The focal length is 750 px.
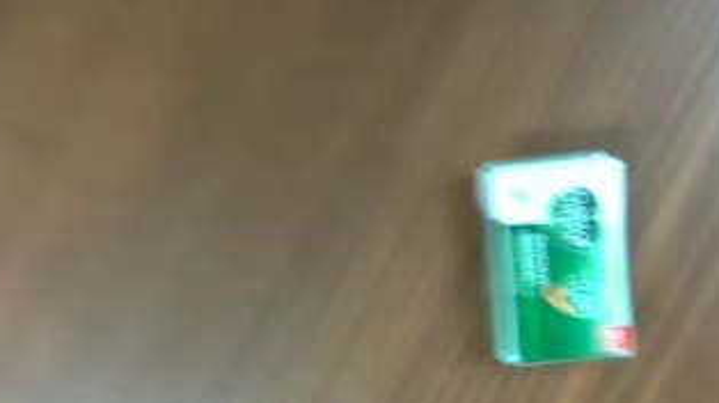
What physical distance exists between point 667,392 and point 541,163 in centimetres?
12.5

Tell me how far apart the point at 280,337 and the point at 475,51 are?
162 mm

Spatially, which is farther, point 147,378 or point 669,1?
point 147,378

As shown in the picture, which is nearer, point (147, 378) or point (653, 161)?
point (653, 161)

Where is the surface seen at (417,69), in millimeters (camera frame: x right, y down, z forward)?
(27, -61, 344)

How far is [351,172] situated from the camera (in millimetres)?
349

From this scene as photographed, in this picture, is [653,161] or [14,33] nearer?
[653,161]

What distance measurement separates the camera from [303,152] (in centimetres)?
35.0

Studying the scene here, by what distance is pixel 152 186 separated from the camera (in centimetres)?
35.7

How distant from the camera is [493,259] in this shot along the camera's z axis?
0.341 metres

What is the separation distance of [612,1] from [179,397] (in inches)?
10.85

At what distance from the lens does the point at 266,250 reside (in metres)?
0.354

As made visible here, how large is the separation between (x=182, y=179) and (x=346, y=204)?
8.0 cm

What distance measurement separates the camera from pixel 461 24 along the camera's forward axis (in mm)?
342

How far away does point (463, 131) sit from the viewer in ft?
1.127

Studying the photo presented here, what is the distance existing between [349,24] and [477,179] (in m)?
0.094

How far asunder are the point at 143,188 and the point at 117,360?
0.280ft

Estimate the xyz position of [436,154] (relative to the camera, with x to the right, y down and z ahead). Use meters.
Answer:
(0.036, -0.022, 0.345)

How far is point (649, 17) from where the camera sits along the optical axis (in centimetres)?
33.5

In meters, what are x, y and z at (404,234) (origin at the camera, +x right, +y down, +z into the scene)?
(0.021, 0.016, 0.348)

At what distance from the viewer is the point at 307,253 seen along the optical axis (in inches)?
13.87
